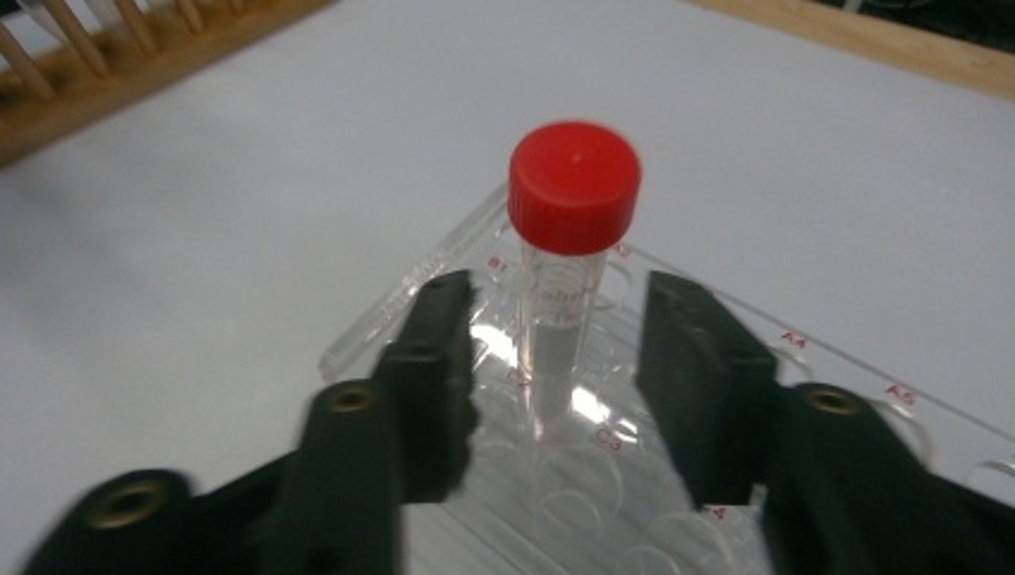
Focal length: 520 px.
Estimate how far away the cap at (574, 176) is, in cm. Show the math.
Physical size ≈ 2.1 cm
Endpoints: (570, 255), (578, 123)
Size in the image = √((578 − 570)² + (255 − 123)²) = 132 px
Distance = focal length × physical size / size in the image = 520 × 2.1 / 132 = 8.3 cm
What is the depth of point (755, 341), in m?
0.075
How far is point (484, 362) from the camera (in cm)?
19.8
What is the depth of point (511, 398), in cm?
18.9
